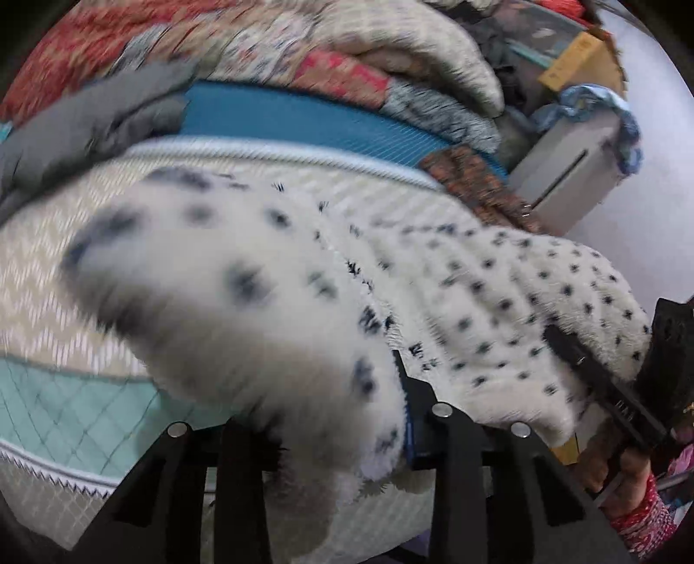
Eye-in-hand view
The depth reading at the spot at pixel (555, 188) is 661 mm.
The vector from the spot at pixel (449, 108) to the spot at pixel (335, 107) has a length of 380 mm.
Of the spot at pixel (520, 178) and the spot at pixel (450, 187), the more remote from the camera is the spot at pixel (520, 178).
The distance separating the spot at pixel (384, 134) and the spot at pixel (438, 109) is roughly 280 mm.
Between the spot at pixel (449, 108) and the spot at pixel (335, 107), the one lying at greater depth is the spot at pixel (449, 108).
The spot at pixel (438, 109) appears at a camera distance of 615 mm.
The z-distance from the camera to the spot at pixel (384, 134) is 518 mm.
